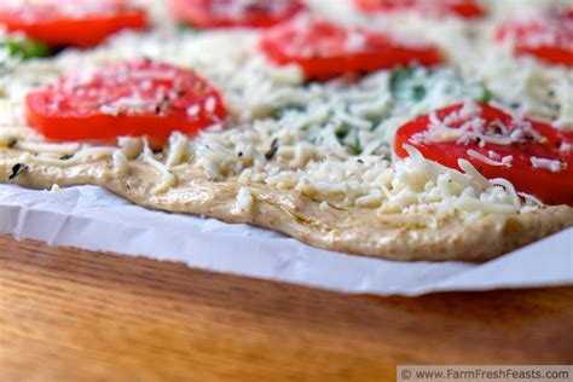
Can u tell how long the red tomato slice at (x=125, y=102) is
5.2 centimetres

